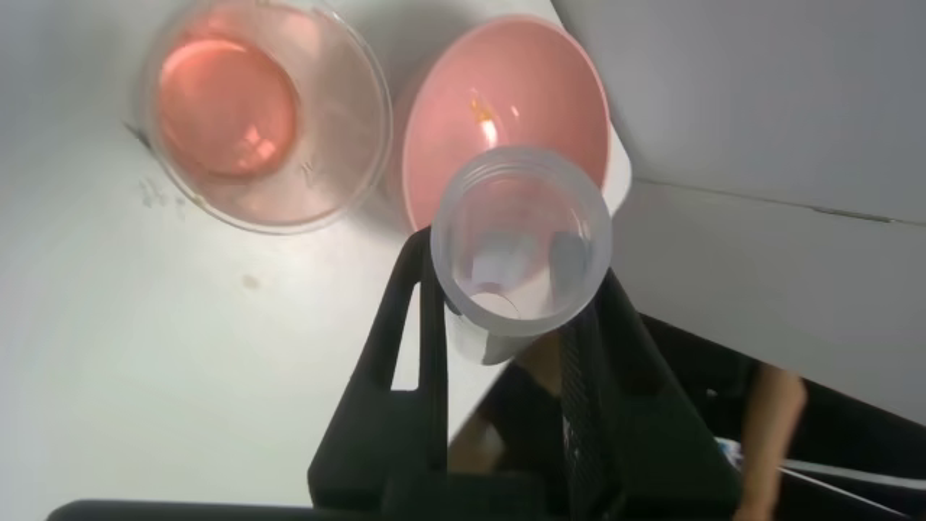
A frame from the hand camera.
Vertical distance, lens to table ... 272 mm
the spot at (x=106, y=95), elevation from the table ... 0 mm
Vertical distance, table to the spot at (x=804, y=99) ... 146 mm
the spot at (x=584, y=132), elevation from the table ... 61 mm
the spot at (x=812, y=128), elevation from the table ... 147 mm
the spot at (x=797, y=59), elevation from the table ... 146 mm
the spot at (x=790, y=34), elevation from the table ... 145 mm
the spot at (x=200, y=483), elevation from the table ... 0 mm
